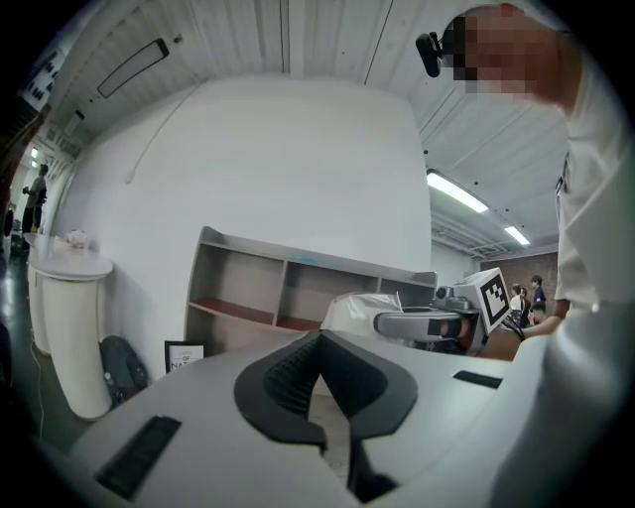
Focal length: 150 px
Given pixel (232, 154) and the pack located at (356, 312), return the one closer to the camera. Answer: the pack located at (356, 312)
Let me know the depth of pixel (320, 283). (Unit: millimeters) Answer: approximately 591mm
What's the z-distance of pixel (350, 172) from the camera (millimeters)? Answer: approximately 684mm
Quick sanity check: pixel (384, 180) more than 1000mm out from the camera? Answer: no
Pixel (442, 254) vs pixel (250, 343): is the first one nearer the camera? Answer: no
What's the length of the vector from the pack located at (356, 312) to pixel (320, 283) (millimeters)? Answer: approximately 413mm
